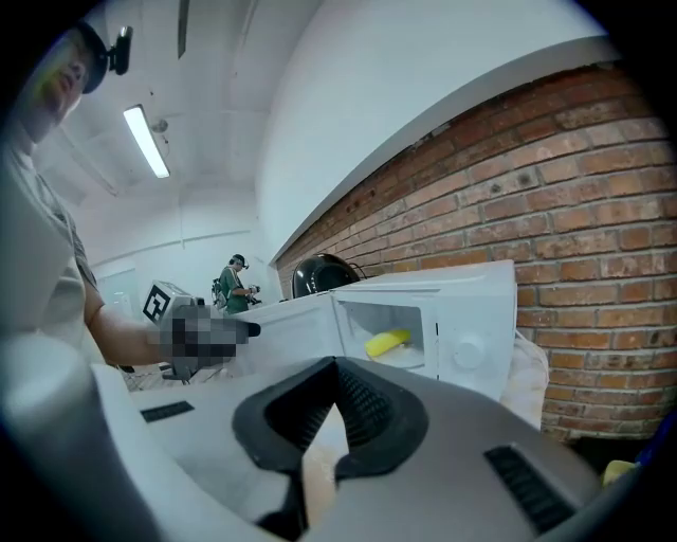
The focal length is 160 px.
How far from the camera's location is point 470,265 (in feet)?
1.161

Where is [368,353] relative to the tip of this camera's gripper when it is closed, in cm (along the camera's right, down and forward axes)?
(9.4, 16.7, 31.5)

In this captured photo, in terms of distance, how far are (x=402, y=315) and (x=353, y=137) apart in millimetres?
683

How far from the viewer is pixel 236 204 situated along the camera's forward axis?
2.434m

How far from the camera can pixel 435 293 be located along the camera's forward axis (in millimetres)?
211

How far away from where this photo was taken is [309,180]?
80.4 centimetres

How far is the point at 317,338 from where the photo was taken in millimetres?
466

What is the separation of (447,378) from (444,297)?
5.01 inches

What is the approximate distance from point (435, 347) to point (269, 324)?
39.5cm

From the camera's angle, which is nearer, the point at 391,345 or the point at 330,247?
the point at 391,345

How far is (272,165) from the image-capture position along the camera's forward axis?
137.9 centimetres

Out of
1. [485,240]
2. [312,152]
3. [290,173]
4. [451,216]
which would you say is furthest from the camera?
[290,173]

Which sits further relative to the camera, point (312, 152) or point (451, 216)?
point (312, 152)

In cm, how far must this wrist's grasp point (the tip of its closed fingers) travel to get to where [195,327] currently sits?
21.1

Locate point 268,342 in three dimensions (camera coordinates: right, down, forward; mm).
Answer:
(-195, 188, 408)

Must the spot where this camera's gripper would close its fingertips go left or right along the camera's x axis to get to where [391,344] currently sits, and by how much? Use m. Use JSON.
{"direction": "right", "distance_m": 0.162}

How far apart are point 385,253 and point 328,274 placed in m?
0.266

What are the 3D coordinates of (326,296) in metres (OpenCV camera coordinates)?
(-0.034, 0.064, 0.469)

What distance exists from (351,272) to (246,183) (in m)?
3.079

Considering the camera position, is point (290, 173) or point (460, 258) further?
point (290, 173)

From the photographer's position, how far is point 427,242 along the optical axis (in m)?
0.489

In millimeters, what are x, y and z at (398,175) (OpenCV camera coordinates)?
(223, -371, 514)

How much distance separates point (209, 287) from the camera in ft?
7.053

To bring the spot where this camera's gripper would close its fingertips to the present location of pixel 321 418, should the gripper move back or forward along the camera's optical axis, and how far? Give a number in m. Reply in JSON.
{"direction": "back", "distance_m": 0.019}

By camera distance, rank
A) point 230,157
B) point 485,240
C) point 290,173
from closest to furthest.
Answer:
point 485,240, point 290,173, point 230,157

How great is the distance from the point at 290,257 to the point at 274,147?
1184mm

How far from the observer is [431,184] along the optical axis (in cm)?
42.7
